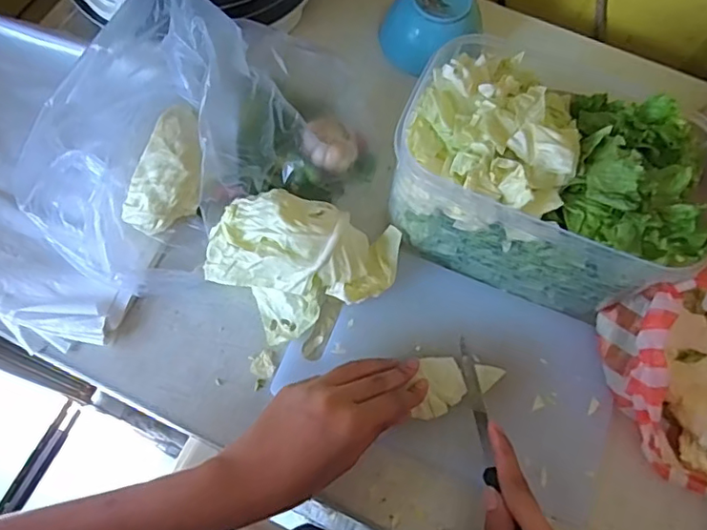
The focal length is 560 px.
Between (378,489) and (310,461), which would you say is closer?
(310,461)

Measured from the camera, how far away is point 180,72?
437mm

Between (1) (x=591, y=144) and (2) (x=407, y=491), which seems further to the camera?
(2) (x=407, y=491)

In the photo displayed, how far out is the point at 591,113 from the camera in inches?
15.72

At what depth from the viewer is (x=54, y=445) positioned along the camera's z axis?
1.305 m

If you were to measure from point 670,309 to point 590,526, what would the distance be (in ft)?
0.539

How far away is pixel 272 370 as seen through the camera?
42.7cm

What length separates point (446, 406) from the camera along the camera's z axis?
16.41 inches

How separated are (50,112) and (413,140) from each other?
0.285 metres

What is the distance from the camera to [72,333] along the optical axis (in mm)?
417

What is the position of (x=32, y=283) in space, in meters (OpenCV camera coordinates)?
(-0.253, 0.015, 0.429)

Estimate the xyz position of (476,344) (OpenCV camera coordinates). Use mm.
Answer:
(100, 65, 466)

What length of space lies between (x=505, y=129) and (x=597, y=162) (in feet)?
0.205

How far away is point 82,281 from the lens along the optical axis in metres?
0.436

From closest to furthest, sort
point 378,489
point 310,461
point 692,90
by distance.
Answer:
point 310,461
point 378,489
point 692,90

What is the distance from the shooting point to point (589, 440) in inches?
16.65

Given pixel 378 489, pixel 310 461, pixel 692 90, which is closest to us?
pixel 310 461

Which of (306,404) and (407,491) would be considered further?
(407,491)

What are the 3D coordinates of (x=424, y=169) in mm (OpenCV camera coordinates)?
(46, -63, 370)

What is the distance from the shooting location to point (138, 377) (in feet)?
1.390

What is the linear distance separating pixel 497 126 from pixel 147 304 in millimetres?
295

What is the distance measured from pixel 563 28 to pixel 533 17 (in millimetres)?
35

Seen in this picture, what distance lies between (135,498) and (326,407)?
0.132 m
